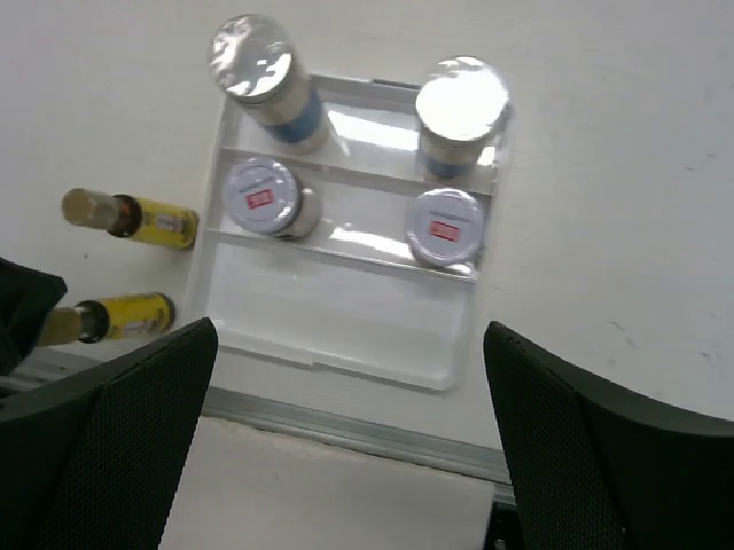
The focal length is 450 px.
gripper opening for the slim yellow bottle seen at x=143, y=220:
1.4 in
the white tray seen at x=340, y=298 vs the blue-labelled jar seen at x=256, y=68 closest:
The blue-labelled jar
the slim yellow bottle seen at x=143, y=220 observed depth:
14.9 in
